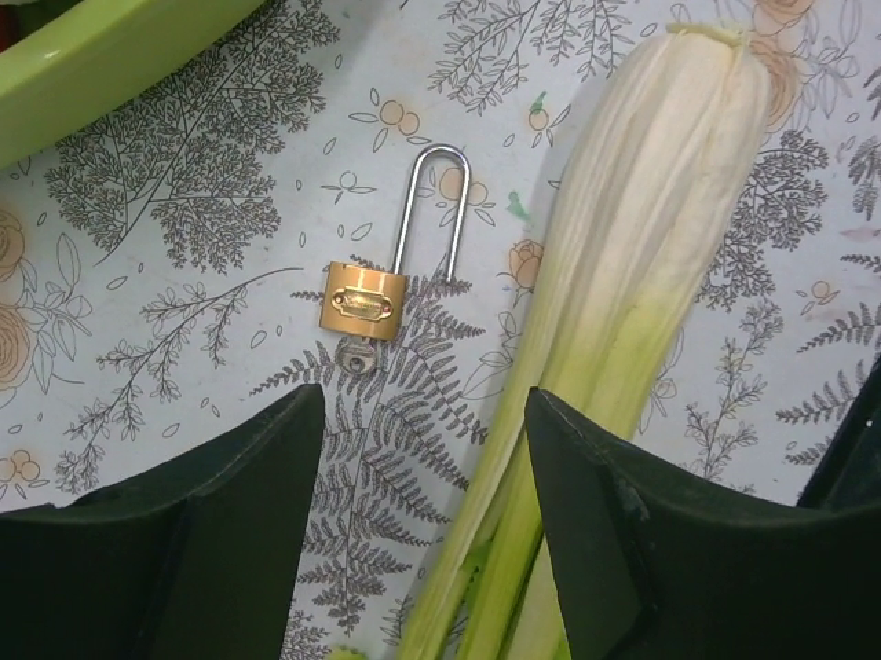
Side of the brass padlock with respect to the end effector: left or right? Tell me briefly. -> Easy: left.
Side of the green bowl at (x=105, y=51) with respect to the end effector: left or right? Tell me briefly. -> Easy: left.
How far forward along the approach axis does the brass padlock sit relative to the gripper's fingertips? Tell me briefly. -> 5.7 cm more.
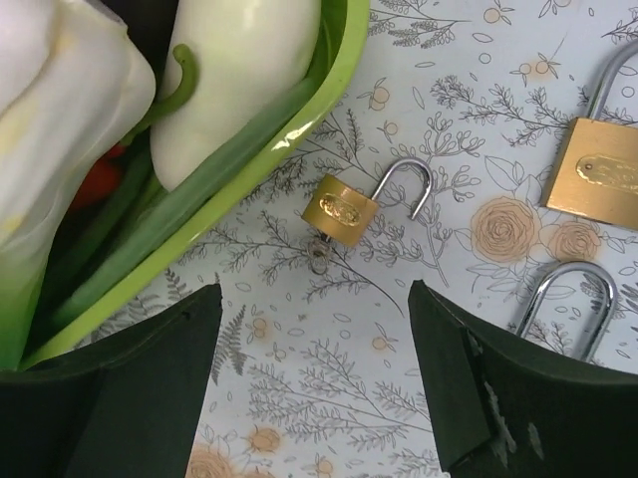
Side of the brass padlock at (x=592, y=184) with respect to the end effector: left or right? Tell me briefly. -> Easy: right.
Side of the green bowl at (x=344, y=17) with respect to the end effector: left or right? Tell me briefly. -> Easy: right.
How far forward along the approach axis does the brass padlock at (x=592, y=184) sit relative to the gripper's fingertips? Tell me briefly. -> 7.8 cm more.
